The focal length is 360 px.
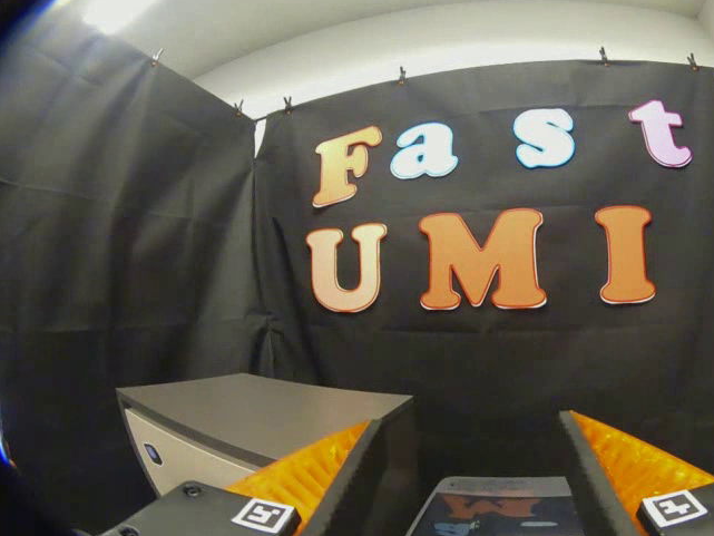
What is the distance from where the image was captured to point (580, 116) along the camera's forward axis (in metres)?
0.972

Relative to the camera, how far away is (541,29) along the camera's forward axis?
120.9 centimetres

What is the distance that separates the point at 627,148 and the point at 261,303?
4.895 ft

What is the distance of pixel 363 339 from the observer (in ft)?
4.096

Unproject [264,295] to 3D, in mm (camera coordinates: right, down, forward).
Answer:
(-383, 124, 1459)

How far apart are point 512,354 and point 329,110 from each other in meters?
1.372

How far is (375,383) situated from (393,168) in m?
0.877

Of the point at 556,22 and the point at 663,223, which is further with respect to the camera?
the point at 556,22

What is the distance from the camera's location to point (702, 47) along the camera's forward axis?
2.595 feet

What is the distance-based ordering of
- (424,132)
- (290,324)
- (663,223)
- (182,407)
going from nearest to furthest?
1. (182,407)
2. (663,223)
3. (424,132)
4. (290,324)

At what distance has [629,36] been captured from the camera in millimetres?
986

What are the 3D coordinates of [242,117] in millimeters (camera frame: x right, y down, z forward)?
(-618, -818, 1598)

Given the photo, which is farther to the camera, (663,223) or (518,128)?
(518,128)

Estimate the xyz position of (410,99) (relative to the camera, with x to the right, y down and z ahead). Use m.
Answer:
(0.168, -0.780, 1.327)

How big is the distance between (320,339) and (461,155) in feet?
2.988

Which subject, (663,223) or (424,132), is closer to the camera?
(663,223)

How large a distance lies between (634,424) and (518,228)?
0.801 meters

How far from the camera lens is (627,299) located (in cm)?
82.9

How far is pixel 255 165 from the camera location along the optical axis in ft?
5.258

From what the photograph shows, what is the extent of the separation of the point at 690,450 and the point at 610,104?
55.23 inches

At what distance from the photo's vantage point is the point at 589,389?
0.847 meters

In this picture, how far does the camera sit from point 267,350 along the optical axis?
138.7cm

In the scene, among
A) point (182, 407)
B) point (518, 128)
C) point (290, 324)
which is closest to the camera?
point (182, 407)
